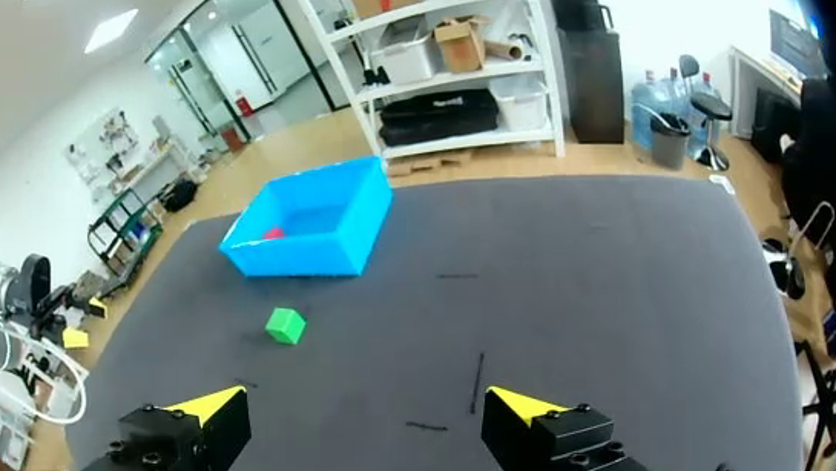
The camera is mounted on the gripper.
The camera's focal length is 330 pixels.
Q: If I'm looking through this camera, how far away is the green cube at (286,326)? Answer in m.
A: 0.358 metres
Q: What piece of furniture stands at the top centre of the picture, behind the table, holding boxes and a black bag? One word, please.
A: Shelf
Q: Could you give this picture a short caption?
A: Robot gripper over a grey tabletop
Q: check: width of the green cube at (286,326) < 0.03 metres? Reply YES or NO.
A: NO
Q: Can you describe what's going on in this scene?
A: A gripper with black and yellow fingers reaches over a grey-covered table that holds a blue open bin, a small green cube and a few dark marks or strips. Behind it is a bright room with a wooden-toned floor, a white storage shelf, large water bottles, a stool and a glass-walled area. Other robotic-looking equipment with yellow tips is visible at the left edge.
